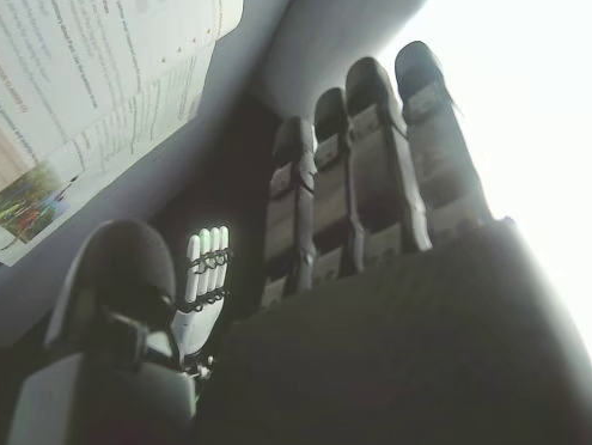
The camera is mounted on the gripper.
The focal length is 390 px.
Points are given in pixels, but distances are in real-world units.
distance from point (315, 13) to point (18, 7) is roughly 342 millimetres
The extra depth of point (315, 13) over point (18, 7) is 274 millimetres.
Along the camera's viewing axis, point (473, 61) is 389 millimetres out.
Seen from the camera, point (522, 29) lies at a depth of 345 millimetres.
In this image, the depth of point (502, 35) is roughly 358 millimetres.
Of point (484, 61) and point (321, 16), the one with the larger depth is point (321, 16).
